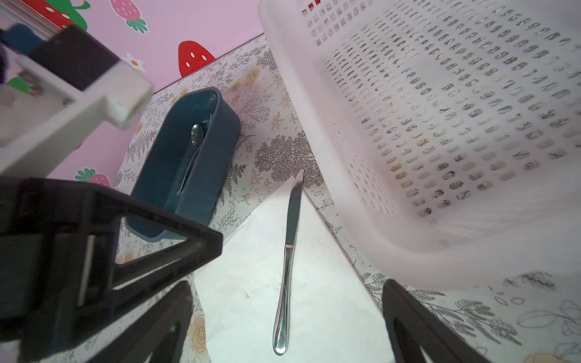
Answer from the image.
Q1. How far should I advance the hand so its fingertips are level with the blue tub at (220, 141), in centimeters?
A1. 24.6 centimeters.

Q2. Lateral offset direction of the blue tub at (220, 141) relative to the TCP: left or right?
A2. Left.

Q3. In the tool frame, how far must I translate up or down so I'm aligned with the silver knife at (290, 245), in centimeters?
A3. Down 8.7 centimeters.

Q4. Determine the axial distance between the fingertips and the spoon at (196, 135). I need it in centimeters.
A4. 35.0 centimeters.

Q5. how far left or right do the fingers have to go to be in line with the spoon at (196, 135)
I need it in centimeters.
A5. Left 18.2 centimeters.

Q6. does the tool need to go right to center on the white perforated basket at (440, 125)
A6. Yes.

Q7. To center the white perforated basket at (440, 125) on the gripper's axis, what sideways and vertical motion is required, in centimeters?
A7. Right 15.5 centimeters, up 3.9 centimeters.

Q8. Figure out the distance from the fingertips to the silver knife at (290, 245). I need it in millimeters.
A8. 146 millimeters.

